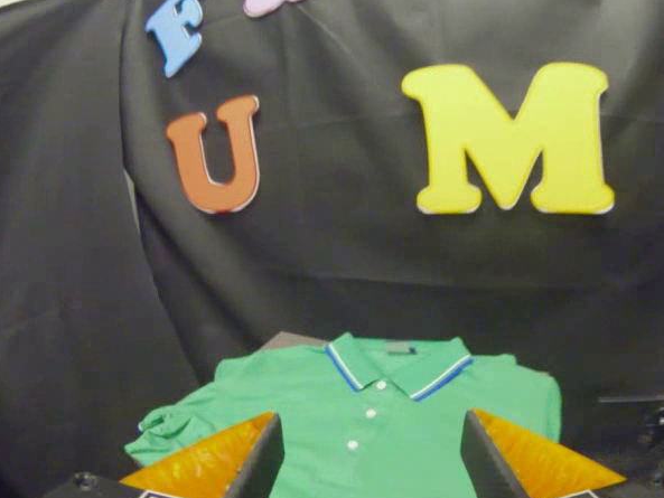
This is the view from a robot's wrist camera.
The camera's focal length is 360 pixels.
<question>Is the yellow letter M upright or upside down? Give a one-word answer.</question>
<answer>Upright</answer>
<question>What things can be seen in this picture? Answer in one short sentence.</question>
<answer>A green polo shirt, some colourful letters, a black cloth and the gripper's orange fingers are in view.</answer>
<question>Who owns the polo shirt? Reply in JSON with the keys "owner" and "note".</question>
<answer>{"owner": null, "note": "The photo doesn't show who owns the shirt."}</answer>
<question>Find the real distance, not the image one, between the green polo shirt at pixel (368, 451) and pixel (195, 87). Roughly is fine.</question>
<answer>106 cm</answer>
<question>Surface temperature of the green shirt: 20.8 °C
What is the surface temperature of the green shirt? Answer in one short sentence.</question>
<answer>The green shirt's surface temperature is 20.8 °C.</answer>
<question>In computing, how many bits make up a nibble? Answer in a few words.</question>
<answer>Four bits</answer>
